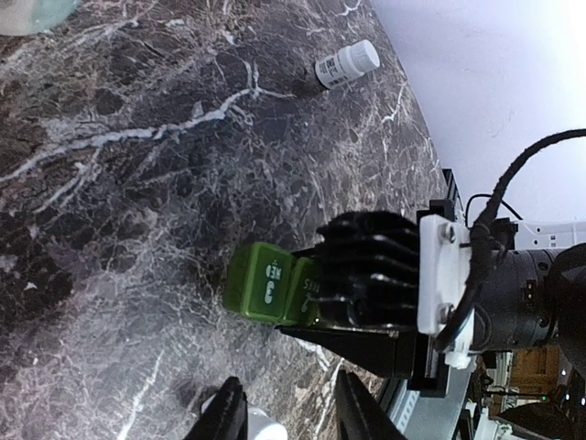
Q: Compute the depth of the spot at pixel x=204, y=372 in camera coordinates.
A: 17.0cm
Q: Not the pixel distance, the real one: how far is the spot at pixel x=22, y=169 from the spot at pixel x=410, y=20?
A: 62.2cm
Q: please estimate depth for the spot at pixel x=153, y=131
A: 16.4cm
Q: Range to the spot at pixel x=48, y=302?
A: 11.4cm
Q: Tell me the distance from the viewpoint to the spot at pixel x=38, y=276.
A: 11.2cm
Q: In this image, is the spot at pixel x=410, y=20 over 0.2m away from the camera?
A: Yes
